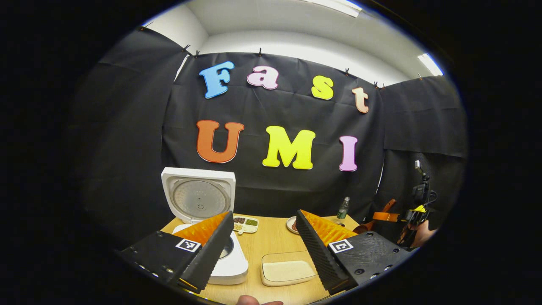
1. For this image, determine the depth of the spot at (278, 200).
0.83 meters
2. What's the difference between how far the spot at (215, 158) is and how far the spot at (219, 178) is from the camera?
0.44 meters
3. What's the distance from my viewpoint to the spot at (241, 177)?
0.81 meters
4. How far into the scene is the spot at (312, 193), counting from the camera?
0.86 meters
